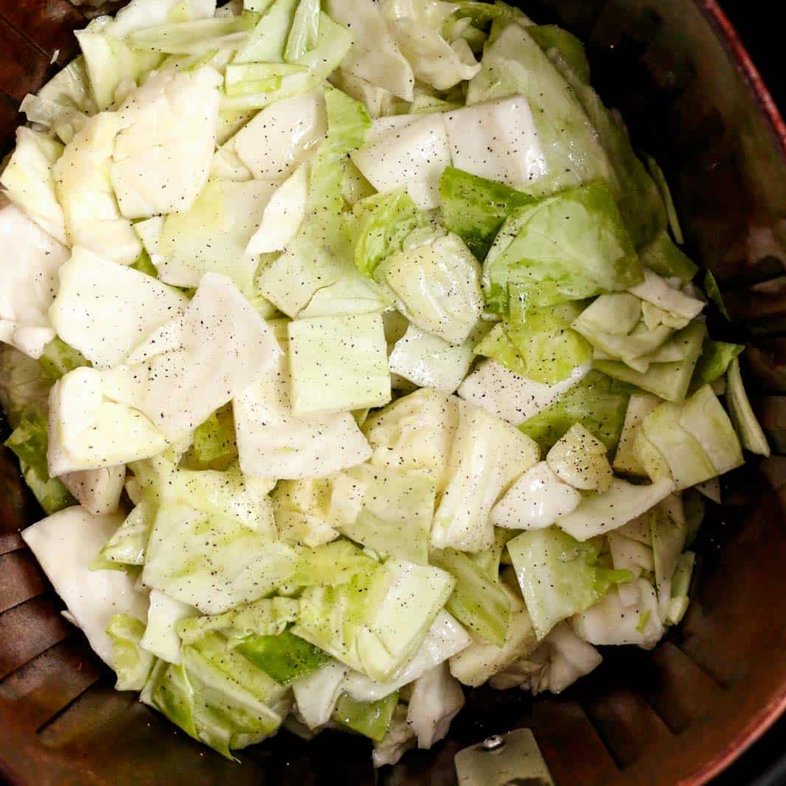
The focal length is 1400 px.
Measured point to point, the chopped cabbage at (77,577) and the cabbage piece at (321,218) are 11.2 cm apart.
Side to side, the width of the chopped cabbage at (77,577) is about 2.4 cm.
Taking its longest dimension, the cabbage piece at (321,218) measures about 5.7 cm.
